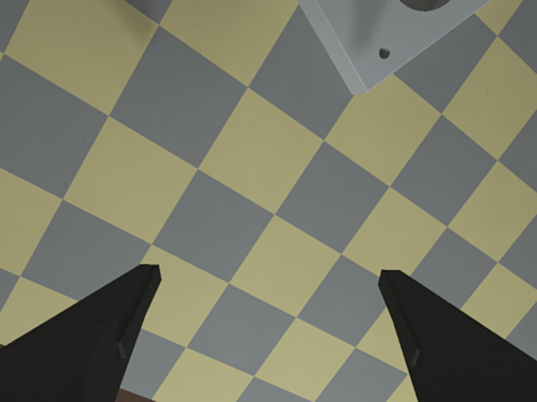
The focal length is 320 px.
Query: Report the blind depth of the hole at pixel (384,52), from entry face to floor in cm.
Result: 0.6 centimetres
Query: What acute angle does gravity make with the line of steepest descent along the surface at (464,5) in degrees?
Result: 90 deg
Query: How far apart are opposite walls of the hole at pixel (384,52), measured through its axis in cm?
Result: 0.6 centimetres
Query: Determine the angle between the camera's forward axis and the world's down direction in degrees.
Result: 17 deg
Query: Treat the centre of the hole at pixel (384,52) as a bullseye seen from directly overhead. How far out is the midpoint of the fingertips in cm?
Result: 10.4 centimetres
